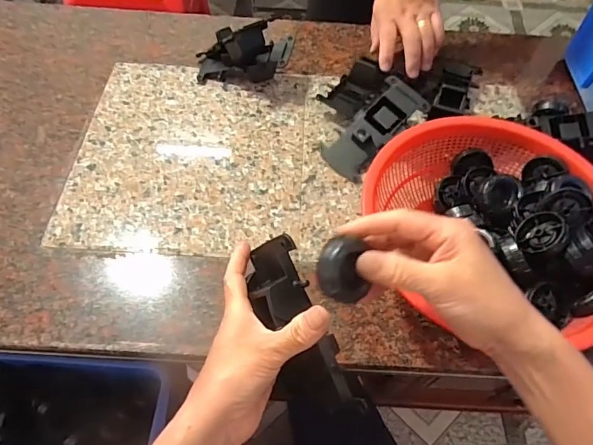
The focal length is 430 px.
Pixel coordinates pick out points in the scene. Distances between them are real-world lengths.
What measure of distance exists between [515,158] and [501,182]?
0.186 ft

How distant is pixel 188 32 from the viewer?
0.726 metres

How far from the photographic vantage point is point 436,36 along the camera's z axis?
0.598 m

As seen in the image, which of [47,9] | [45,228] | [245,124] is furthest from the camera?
[47,9]

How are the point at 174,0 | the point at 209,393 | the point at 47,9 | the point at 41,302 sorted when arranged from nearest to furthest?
1. the point at 209,393
2. the point at 41,302
3. the point at 47,9
4. the point at 174,0

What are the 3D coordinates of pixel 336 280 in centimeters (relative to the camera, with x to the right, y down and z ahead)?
(2.7, 3.8, 28.5)

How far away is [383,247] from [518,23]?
2006mm

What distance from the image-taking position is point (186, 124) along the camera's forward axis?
61.3 centimetres

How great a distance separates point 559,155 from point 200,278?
422mm

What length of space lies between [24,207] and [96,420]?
0.348 meters

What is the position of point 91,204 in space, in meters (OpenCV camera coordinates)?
(-0.254, -0.022, 0.534)

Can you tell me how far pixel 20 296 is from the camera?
1.524ft

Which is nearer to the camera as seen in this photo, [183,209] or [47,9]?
[183,209]

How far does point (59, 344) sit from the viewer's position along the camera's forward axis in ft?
1.449

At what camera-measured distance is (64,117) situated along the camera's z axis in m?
0.611

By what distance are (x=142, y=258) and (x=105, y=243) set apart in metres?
0.049

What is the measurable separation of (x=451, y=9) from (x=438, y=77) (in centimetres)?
136.6

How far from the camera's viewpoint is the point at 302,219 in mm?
536

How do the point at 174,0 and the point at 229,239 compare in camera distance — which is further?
the point at 174,0

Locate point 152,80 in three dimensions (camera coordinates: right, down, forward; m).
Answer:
(-0.220, -0.217, 0.659)

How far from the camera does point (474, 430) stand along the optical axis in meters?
0.991

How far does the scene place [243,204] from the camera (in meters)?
0.543

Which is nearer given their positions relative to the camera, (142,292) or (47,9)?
(142,292)
